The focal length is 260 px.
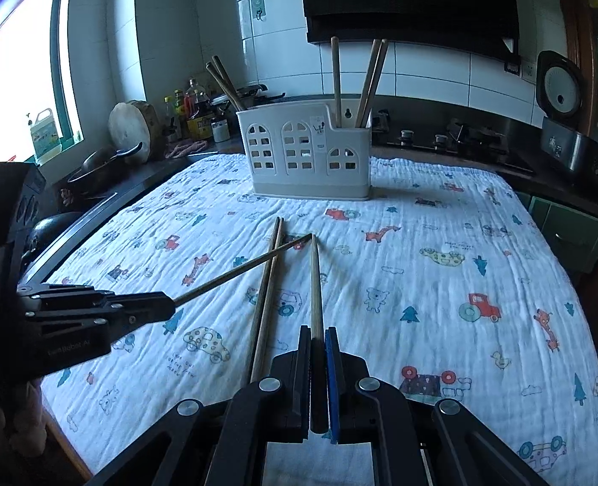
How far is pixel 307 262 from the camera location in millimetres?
268

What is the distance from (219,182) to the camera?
51.5 centimetres

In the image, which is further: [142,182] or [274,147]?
[142,182]

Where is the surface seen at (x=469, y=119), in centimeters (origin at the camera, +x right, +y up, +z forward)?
(71.6, 55.8, 86.6)

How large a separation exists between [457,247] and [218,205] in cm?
35.8

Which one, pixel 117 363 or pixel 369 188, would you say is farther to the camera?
pixel 369 188

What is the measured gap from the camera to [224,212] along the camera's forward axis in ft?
1.263

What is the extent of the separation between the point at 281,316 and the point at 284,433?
0.155 metres

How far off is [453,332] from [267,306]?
0.519ft

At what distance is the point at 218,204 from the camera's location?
423 millimetres

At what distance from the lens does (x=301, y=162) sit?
1.203ft

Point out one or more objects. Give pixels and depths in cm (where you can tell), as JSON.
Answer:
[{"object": "holder", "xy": [307, 154], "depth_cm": 35.8}, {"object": "rice cooker", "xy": [561, 90]}, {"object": "dark counter", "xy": [115, 183], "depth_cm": 79.8}]

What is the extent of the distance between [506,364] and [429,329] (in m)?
0.074

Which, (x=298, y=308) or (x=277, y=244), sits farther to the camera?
(x=277, y=244)

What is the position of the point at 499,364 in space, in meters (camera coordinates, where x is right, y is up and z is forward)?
(0.154, -0.090, 0.141)

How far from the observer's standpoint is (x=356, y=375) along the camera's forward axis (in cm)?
8.4

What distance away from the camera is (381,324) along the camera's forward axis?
0.194 metres

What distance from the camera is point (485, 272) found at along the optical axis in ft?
0.731
